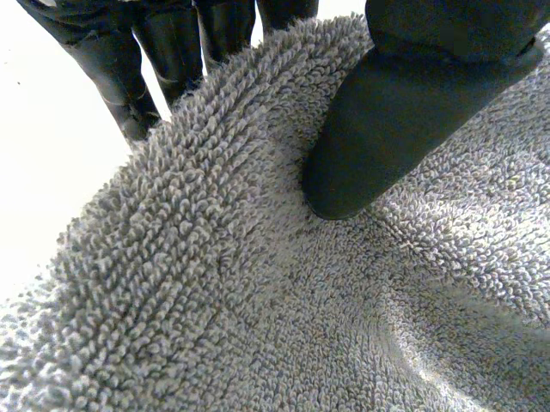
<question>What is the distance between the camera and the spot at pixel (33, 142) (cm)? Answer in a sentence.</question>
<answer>The distance between the lens and the spot at pixel (33, 142) is 49.2 centimeters.</answer>
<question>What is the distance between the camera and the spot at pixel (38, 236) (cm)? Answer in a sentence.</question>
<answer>The distance between the lens and the spot at pixel (38, 236) is 50.9 centimeters.</answer>
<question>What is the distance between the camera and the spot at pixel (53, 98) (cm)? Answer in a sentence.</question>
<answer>The distance between the lens and the spot at pixel (53, 98) is 49.4 centimeters.</answer>
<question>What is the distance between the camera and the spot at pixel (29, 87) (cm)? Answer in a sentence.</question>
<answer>The distance between the lens and the spot at pixel (29, 87) is 48.1 centimeters.</answer>
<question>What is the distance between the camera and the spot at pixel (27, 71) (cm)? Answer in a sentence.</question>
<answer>The distance between the lens and the spot at pixel (27, 71) is 47.9 centimeters.</answer>
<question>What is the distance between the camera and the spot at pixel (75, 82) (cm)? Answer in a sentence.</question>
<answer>The distance between the lens and the spot at pixel (75, 82) is 50.1 centimeters.</answer>
